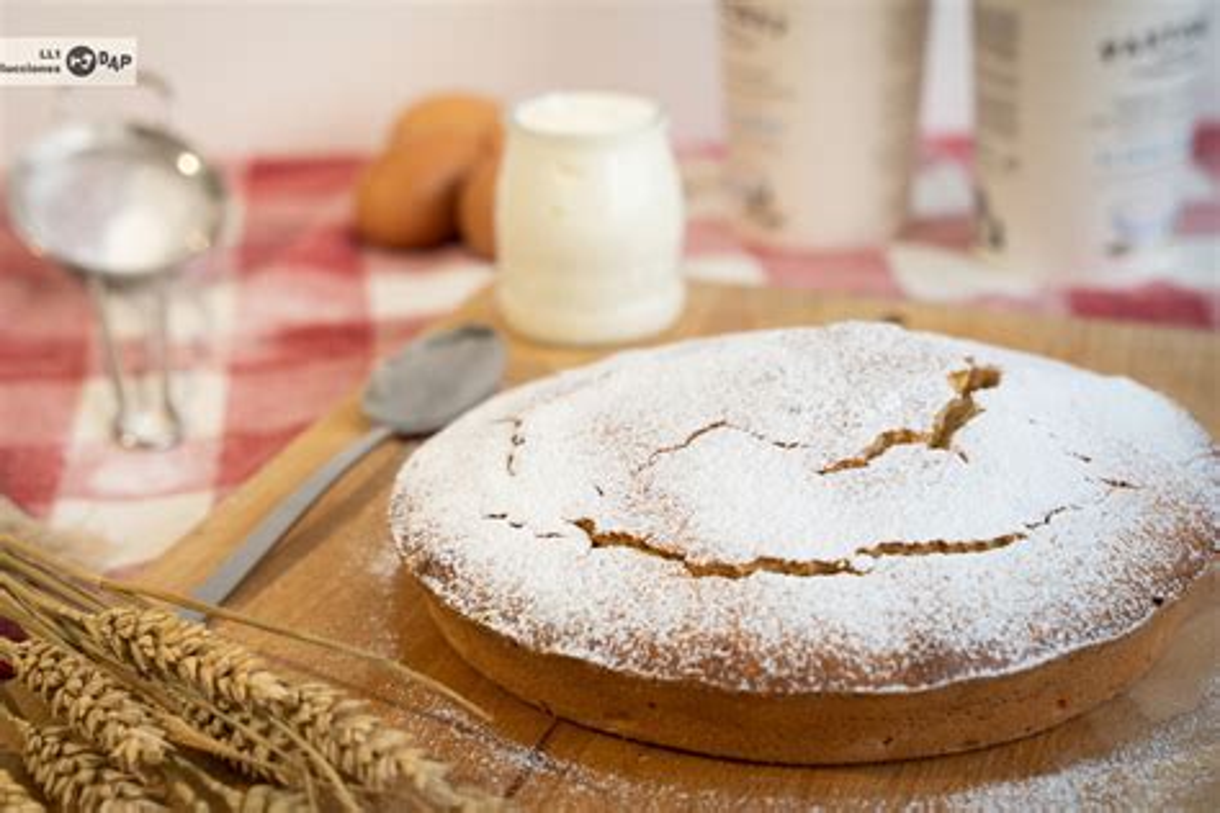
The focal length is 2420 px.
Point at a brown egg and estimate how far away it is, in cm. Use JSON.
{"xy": [415, 191], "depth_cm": 96.0}
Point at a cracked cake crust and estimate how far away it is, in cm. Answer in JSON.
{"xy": [809, 510], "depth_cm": 61.4}
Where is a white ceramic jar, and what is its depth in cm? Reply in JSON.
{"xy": [590, 219], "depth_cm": 80.6}
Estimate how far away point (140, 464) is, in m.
0.811
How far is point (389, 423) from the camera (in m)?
0.749
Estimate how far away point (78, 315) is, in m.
0.937
